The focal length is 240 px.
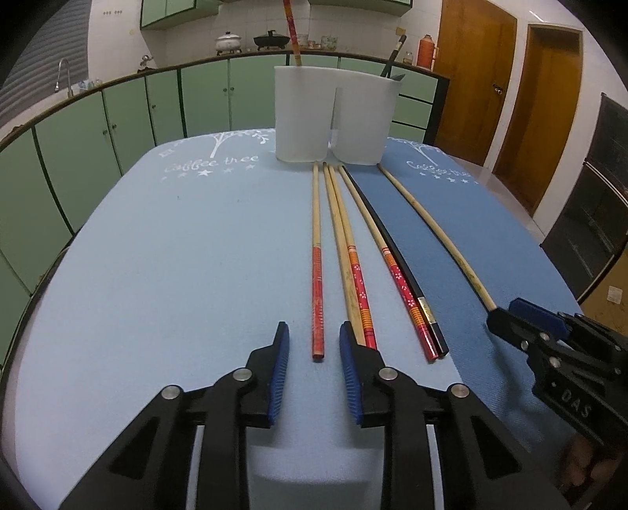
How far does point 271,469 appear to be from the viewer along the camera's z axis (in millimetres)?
78

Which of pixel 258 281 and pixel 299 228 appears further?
pixel 299 228

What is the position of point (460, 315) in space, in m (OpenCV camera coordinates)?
(0.102, 0.034, 0.143)

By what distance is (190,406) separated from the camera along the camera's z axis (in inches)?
2.38

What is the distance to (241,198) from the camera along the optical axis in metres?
0.216

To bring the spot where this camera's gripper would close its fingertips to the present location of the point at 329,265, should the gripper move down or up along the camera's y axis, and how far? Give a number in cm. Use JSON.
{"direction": "up", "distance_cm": 3.5}

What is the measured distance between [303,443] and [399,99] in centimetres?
196.0

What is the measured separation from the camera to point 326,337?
0.129m

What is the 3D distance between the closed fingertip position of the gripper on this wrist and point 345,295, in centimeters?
3.1

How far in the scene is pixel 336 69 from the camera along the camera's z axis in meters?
0.193

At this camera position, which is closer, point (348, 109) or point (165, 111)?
point (348, 109)

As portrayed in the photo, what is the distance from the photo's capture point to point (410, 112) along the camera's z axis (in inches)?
57.07

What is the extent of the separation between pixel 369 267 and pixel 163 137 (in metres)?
2.028

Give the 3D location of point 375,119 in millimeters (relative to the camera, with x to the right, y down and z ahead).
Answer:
(73, -178, 244)

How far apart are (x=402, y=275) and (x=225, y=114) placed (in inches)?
81.50

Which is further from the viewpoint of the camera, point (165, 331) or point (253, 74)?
point (253, 74)

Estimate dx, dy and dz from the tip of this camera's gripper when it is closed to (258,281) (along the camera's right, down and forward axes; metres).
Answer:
(-0.036, -0.026, 0.021)

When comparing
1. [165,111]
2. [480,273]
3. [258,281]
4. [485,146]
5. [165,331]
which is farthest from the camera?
[485,146]

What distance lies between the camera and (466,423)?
0.156 ft

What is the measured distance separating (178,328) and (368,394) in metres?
0.112

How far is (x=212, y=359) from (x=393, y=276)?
0.127m

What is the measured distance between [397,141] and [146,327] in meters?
0.466

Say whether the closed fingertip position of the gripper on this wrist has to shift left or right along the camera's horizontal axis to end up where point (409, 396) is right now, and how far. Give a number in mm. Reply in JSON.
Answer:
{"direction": "right", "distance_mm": 30}

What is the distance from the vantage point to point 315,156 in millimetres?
279

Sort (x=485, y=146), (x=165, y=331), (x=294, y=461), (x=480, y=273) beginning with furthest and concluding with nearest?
(x=485, y=146)
(x=480, y=273)
(x=165, y=331)
(x=294, y=461)

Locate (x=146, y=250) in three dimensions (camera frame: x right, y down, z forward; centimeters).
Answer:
(-13.8, -1.3, 16.2)

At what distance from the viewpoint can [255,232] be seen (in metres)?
0.184
